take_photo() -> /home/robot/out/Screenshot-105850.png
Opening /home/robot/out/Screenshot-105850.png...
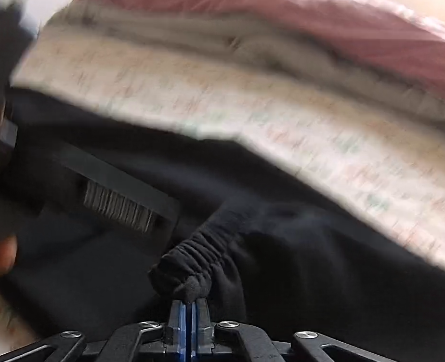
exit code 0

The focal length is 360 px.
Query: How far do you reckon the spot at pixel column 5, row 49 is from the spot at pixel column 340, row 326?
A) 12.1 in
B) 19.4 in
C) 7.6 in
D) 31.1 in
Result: C
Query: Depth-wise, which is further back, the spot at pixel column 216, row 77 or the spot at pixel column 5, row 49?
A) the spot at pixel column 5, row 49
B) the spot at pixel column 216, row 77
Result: B
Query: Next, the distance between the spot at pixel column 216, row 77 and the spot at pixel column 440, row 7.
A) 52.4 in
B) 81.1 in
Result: B
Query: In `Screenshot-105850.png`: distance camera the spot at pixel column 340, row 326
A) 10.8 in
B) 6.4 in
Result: B
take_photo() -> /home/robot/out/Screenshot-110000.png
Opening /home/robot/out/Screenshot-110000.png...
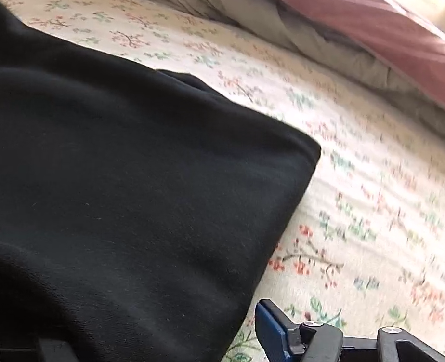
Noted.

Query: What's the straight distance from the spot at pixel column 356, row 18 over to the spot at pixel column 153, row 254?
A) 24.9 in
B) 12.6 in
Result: A
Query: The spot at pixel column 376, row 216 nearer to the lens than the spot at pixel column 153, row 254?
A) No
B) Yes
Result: A
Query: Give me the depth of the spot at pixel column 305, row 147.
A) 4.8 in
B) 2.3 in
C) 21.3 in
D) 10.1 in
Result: D
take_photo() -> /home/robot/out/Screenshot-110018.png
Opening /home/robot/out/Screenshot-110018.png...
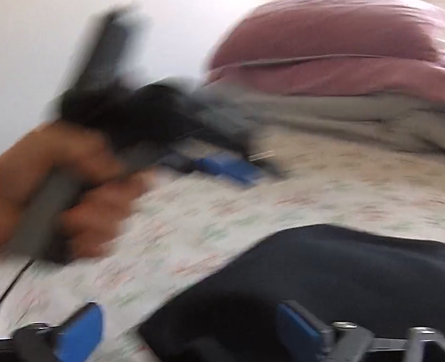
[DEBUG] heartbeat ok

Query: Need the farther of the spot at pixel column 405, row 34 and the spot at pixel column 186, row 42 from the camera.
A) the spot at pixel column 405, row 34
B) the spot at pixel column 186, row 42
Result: B
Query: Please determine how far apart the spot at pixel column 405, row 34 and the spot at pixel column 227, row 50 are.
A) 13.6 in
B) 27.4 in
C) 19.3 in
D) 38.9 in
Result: C
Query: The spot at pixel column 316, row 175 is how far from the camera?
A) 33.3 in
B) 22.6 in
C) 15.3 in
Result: B
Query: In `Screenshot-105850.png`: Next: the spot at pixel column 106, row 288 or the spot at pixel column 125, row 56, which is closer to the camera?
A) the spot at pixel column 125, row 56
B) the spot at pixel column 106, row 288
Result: B
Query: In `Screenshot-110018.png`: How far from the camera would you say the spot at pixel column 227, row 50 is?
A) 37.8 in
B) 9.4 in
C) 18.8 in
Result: A
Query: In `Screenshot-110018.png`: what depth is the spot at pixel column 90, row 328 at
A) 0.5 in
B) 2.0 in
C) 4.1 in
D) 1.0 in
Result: C
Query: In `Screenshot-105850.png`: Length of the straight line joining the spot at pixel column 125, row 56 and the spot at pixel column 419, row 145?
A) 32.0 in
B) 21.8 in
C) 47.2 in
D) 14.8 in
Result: B
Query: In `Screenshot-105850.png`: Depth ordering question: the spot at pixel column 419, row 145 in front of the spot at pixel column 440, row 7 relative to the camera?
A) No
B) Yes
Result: B
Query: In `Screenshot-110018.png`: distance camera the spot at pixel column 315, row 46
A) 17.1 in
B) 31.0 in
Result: B
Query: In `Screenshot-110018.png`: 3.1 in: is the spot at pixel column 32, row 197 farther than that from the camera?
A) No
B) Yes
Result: B
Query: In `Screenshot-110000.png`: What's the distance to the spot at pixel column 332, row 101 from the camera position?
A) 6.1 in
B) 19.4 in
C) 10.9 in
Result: B
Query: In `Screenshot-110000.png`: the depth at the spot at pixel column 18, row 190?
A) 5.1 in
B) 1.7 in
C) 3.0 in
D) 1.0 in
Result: A
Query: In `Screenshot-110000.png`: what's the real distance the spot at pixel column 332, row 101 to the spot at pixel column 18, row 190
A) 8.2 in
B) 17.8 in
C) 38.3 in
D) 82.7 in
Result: B
